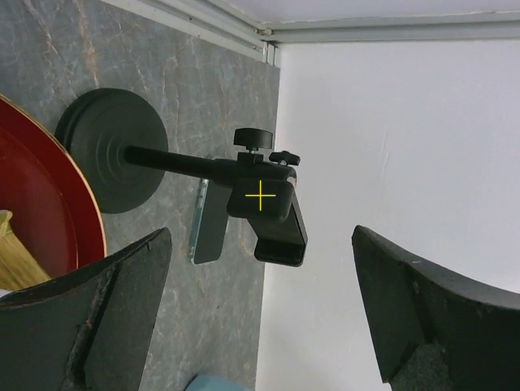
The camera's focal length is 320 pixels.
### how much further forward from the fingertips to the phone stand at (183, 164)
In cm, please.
10.6 centimeters

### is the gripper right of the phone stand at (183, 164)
yes

